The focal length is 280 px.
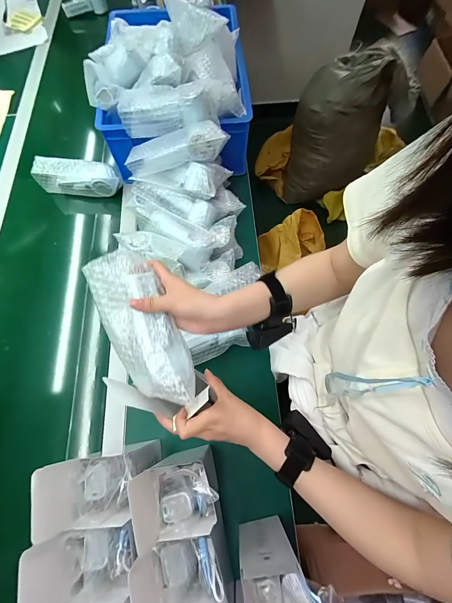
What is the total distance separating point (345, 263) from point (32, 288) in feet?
3.954

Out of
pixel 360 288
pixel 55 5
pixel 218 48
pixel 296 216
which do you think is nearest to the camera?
pixel 360 288

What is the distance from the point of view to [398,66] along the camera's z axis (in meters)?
1.124

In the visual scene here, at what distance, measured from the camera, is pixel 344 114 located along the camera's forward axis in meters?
1.252

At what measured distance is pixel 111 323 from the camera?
14.05 inches

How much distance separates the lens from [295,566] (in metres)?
0.326

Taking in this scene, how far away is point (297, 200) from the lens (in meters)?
1.610

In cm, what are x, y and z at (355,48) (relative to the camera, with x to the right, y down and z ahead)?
(93.1, -182.3, 204.1)

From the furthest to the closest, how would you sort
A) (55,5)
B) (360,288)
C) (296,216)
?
1. (55,5)
2. (296,216)
3. (360,288)

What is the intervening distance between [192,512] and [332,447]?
0.681ft

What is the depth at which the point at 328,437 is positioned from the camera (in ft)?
1.353

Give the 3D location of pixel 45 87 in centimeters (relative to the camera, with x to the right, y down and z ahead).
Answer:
(-72.7, -86.2, 114.1)

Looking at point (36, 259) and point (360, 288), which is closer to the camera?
point (360, 288)

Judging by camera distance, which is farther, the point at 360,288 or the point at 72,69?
the point at 72,69

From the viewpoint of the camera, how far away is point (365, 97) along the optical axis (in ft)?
3.966

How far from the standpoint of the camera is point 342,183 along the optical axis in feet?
5.014

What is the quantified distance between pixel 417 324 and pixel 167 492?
1.152ft

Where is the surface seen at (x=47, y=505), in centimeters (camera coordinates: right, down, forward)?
(-19.6, 22.3, 31.1)

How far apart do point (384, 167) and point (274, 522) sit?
54.0cm

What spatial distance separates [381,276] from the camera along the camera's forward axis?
262 millimetres

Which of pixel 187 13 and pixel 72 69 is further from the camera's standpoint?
pixel 72 69

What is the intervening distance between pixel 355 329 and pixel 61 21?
60.31 inches

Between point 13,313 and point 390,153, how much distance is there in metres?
2.041
